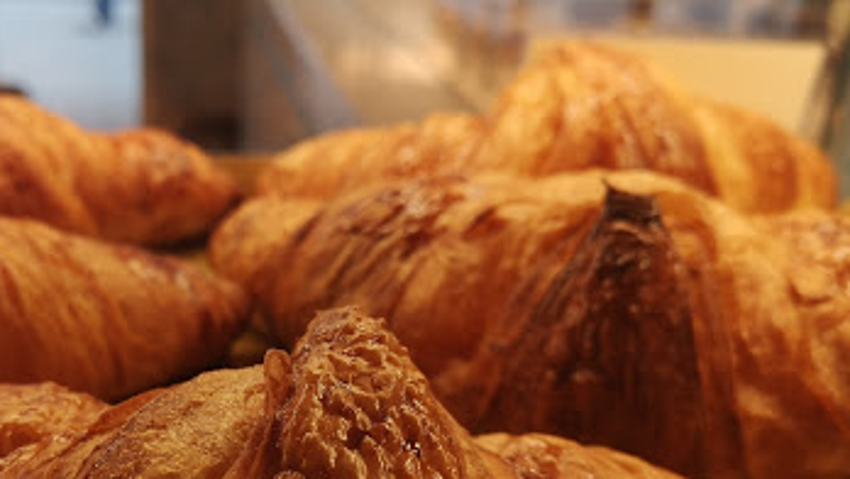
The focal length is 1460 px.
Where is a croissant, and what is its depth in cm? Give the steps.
Position in the image: (575, 135)
Edge pixels: (257, 179), (809, 145)
Size in pixels = sqrt((809 - 257)**2 + (179 - 145)**2) = 553 px
Physical size ~ 14.0 cm
Depth = focal length * physical size / size in pixels = 1460 * 14.0 / 553 = 37.0 cm
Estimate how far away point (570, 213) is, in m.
0.31
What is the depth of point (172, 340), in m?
0.33
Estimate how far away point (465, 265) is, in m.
0.31
